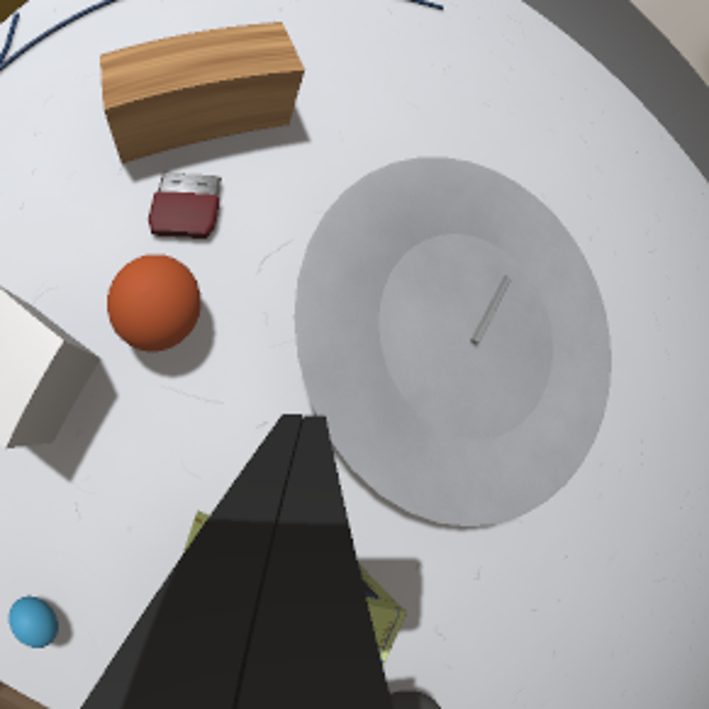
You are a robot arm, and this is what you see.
<question>Along the direction of approach, how far does the driver bit lie ahead of the tips? Tell me briefly.</question>
<answer>Something like 110 millimetres.</answer>
<question>Along the direction of approach, how far does the ball at (154, 303) lie ahead of the tips? Tell me briefly.</question>
<answer>Something like 35 millimetres.</answer>
<question>Along the direction of approach, how far does the plug lie ahead of the tips? Tell me briefly.</question>
<answer>Something like 90 millimetres.</answer>
<question>Along the direction of approach, how far does the block at (198, 88) lie ahead of the tips? Tell me briefly.</question>
<answer>Something like 85 millimetres.</answer>
<question>Along the direction of approach, how far does the spot at (656, 349) lie ahead of the tips? Tell me briefly.</question>
<answer>Something like 161 millimetres.</answer>
